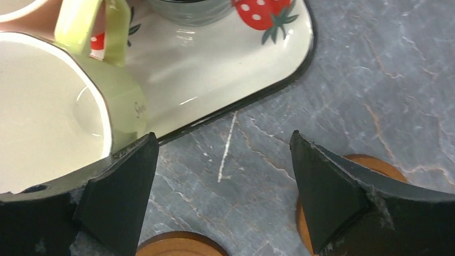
Forward distance along the approach axis, fingertips to the yellow-green mug at <35, 108>? Reply in plain English. That'd be 0.3 inches.
Is the yellow-green mug at <35, 108> found on the right side of the jaws from the camera's view? no
